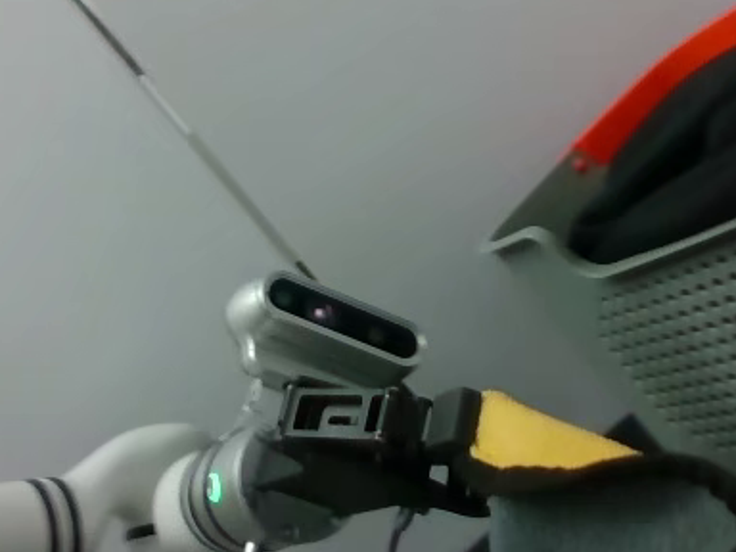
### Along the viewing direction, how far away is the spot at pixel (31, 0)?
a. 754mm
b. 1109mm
a

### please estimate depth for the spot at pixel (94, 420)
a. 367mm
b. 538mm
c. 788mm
c

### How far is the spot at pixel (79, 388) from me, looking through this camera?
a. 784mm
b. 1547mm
a

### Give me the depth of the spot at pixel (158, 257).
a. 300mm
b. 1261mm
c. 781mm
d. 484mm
c

